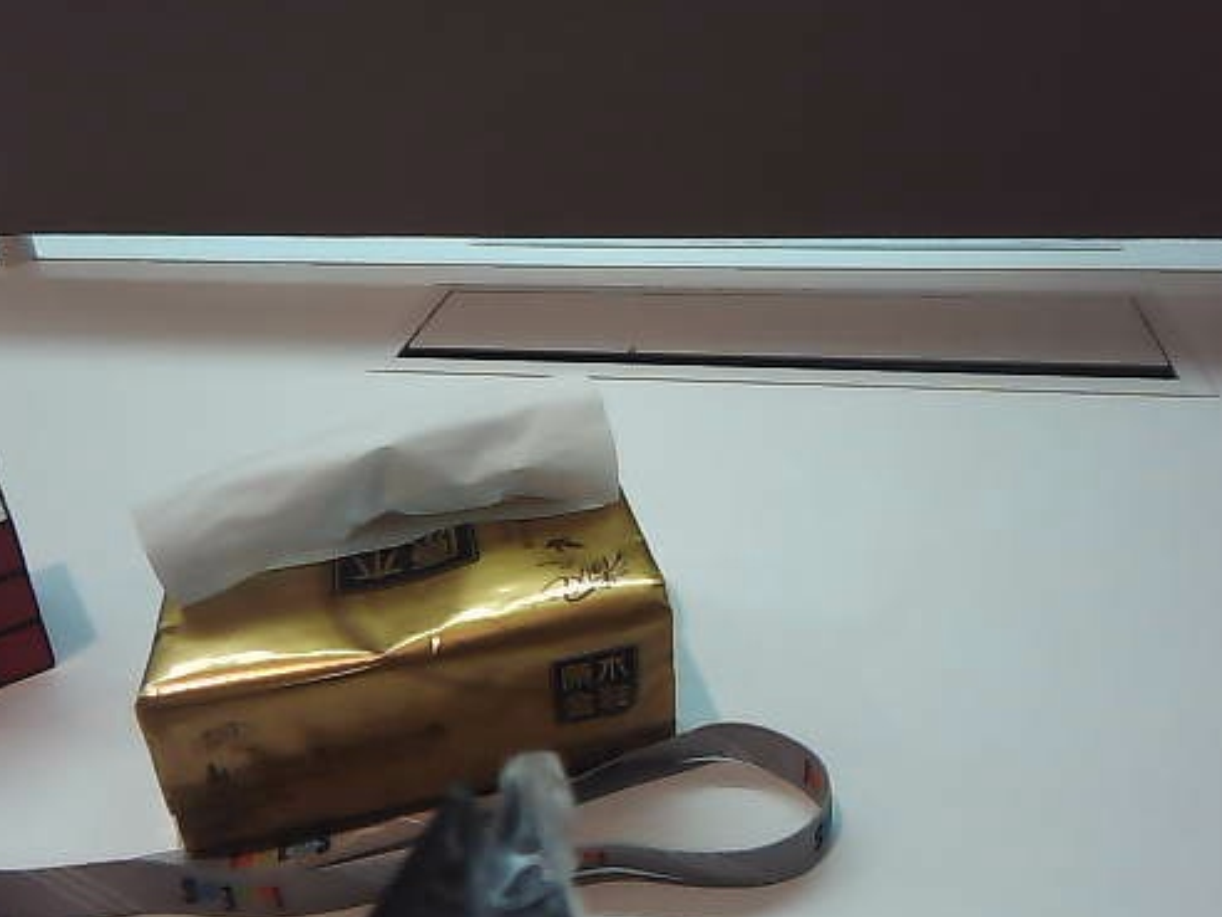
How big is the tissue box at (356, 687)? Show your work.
Physical size ≈ 13.2 cm
Edges: (148, 739), (669, 610)
Apparent size = √((669 − 148)² + (739 − 610)²) = 537 px
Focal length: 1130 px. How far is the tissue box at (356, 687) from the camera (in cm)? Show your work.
Depth = focal length × physical size / apparent size = 1130 × 13.2 / 537 = 27.8 cm
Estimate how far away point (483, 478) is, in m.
0.314
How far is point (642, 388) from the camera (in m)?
0.536
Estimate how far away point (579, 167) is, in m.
0.647
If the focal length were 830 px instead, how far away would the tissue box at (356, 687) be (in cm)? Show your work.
Depth = focal length × physical size / apparent size = 830 × 13.2 / 537 = 20.4 cm
